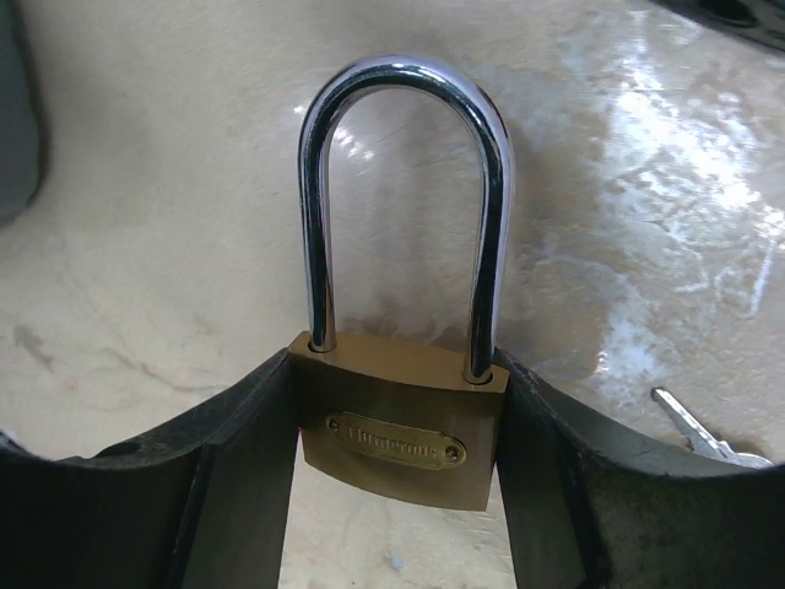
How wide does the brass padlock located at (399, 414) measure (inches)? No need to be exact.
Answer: 2 inches
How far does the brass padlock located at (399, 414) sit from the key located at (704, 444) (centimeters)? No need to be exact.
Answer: 10 centimeters
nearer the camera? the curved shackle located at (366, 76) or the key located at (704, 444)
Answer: the curved shackle
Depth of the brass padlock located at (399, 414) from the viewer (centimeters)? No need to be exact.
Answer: 12 centimeters
